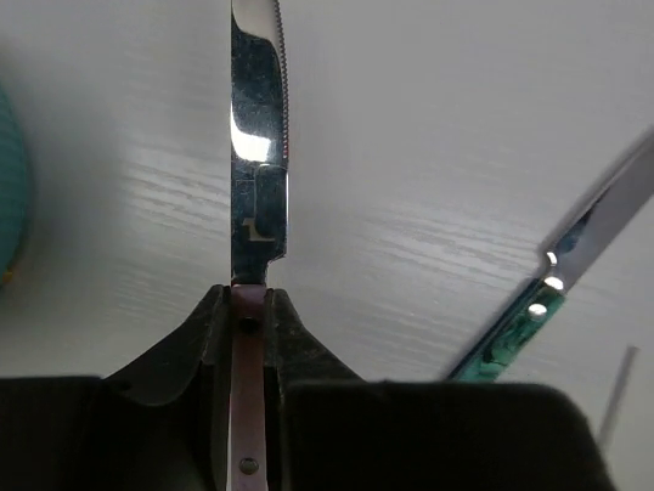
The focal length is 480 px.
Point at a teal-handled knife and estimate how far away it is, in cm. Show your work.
Pixel: (625, 190)
Edge pixels: (545, 250), (579, 278)
Apparent size = sqrt((579 - 545)^2 + (278 - 250)^2) = 44 px
Actual size ≈ 1.7 cm
Distance from the camera = focal length * actual size / apparent size = 480 * 1.7 / 44 = 18.5 cm
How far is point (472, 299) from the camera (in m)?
0.19
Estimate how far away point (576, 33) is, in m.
0.19
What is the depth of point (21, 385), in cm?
3.4
